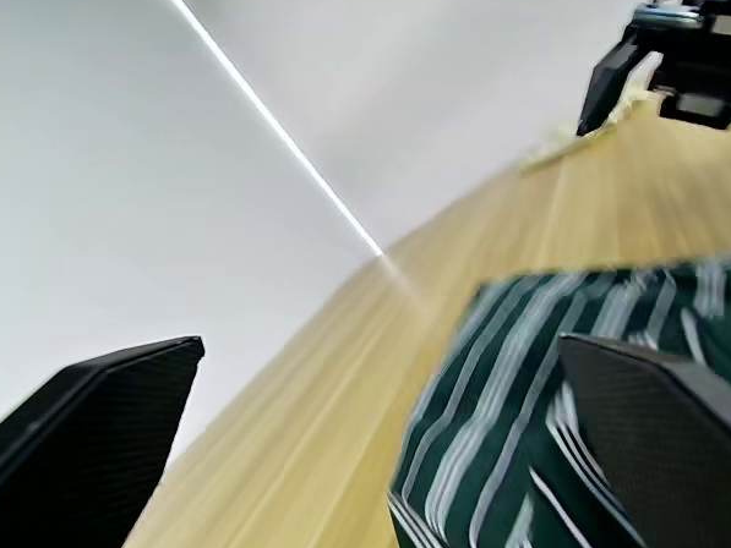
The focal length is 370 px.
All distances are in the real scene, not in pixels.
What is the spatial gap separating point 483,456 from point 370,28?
874mm

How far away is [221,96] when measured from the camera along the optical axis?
0.923 meters

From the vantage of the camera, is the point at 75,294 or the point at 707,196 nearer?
the point at 707,196

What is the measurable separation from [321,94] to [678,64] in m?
0.833

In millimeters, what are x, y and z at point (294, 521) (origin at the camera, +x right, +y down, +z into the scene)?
(-58, 203, 290)

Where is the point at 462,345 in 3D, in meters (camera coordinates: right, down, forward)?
(0.085, 0.063, 0.321)

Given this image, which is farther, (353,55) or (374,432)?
(353,55)

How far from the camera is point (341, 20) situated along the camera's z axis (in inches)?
33.19

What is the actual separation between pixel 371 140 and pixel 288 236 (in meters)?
0.311

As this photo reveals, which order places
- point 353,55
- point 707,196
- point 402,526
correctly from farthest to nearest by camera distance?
point 353,55, point 707,196, point 402,526

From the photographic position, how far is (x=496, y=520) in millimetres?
183

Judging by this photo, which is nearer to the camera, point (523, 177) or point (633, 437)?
point (633, 437)

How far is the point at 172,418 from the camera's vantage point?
0.268 ft

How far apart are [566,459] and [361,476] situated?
163 mm

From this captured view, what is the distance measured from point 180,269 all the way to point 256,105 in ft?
1.613

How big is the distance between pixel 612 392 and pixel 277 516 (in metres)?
0.325

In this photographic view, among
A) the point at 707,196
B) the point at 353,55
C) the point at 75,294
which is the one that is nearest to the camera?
the point at 707,196

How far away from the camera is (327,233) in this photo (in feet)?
3.189

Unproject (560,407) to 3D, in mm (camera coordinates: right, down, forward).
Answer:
(113, 78, 209)

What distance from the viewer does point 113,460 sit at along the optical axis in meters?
0.063

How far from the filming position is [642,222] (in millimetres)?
335

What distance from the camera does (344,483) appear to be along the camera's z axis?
11.52 inches

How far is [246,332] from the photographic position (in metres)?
0.756
